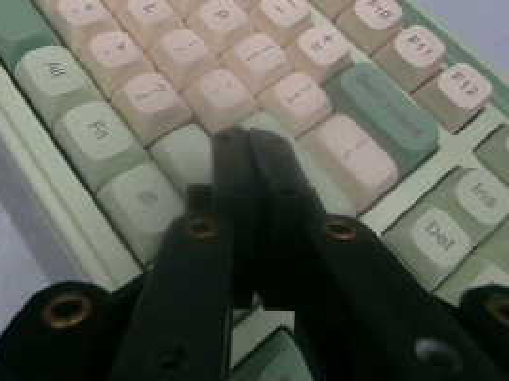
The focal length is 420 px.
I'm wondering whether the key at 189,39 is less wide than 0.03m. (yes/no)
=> Yes
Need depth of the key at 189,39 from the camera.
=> 0.130m
